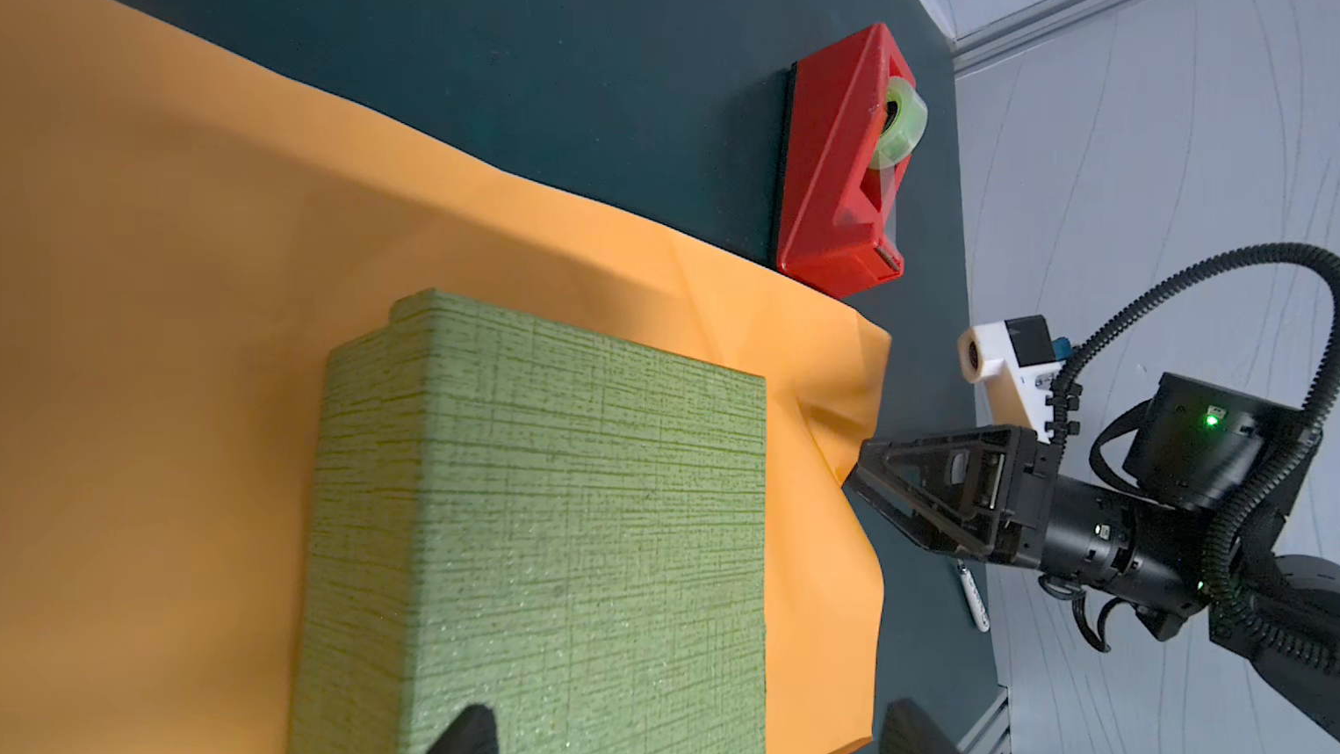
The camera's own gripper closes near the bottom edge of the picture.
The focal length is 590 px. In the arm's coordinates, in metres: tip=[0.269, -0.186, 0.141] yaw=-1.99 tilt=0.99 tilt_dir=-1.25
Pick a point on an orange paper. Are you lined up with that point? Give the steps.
Orange paper: at (138, 221)
Where the gripper would land if lowered vertically: (489, 675)
Gap right in the picture: about -0.058 m
Gap up in the picture: about 0.101 m
Picture right, in the arm's axes = (cos(yaw), sin(yaw)) = (cos(-1.99), sin(-1.99)) = (-0.407, -0.913)
Picture up, in the arm's axes = (-sin(yaw), cos(yaw)) = (0.913, -0.407)
Move = gap right * picture right + gap up * picture up = -0.058 * (-0.407, -0.913) + 0.101 * (0.913, -0.407) = (0.116, 0.012) m
New position = tip + move = (0.269, -0.186) + (0.116, 0.012) = (0.385, -0.174) m
Distance to move = sqrt(0.116^2 + 0.012^2) = 0.117 m
Lined up (within 0.02 m)? 0.117 >= 0.02, so no
